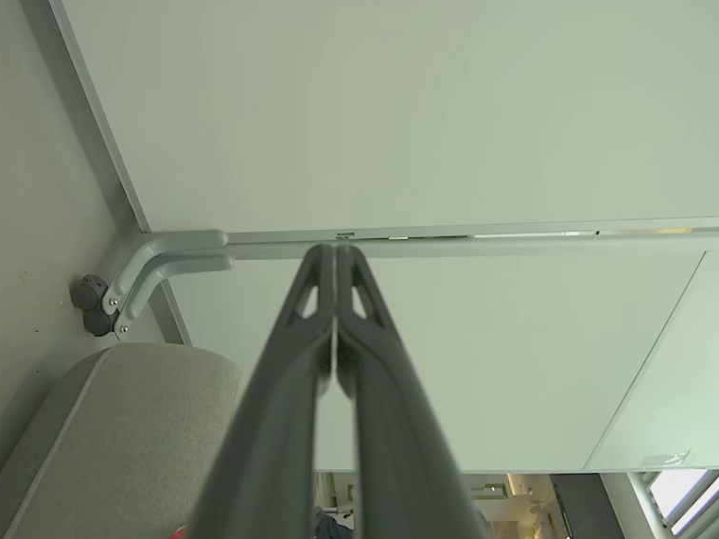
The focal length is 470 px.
what's the gap in depth from the surface at column 29, row 120 to the surface at column 576, row 152 -> 15.5 centimeters
Estimate the extra distance from the camera to the surface at column 196, row 145 compared with the surface at column 587, row 4. -> 14.3 centimeters
Calculate the distance from the surface at column 196, row 145 to the surface at column 576, row 152. -> 67.4 centimeters
Is the surface at column 107, row 62 farther from the camera than the surface at column 193, row 460, or is it the other way around? -> the surface at column 107, row 62
Tell me the distance between the camera and the surface at column 154, row 43. -> 67.6 centimeters
